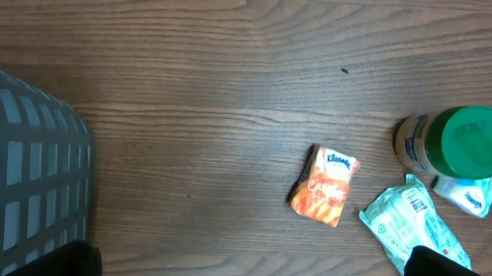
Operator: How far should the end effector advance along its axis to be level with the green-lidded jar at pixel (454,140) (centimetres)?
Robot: Approx. 18.0 centimetres
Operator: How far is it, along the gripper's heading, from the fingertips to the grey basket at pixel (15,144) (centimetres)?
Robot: Approx. 10.2 centimetres
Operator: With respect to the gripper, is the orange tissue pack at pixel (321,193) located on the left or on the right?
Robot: Right
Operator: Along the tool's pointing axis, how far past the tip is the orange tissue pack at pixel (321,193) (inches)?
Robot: Approx. 7.9 inches
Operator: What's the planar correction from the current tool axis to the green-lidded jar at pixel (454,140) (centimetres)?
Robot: Right 17.7 centimetres, down 4.5 centimetres
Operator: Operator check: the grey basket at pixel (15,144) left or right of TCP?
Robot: Left
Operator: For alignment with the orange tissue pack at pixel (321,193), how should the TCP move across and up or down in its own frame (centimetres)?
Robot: Right 7.2 centimetres, down 11.4 centimetres
